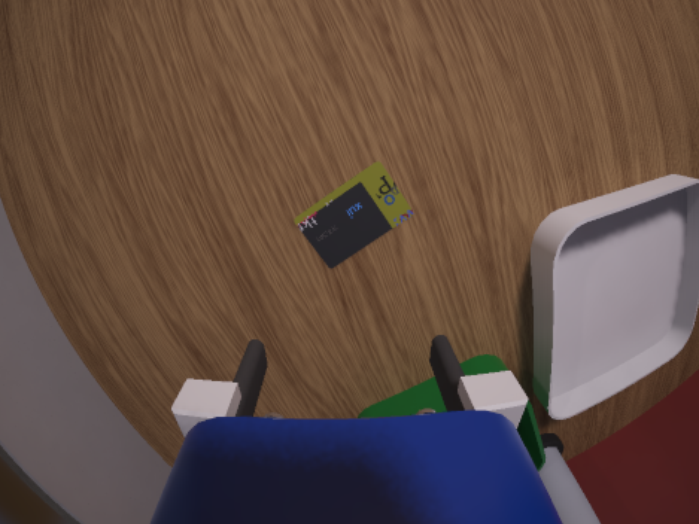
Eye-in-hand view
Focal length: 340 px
Relative to the spot at <653, 247>, the spot at <619, 466> is further back by 6.2 cm.
Relative to the card @ <353, 215>, the spot at <96, 454> is further back by 9.7 cm.
Relative to the spot at <392, 79>, the spot at <148, 399> is further back by 10.7 cm.
The tray @ <616, 289> lies at roughly 30.9 cm from the camera.
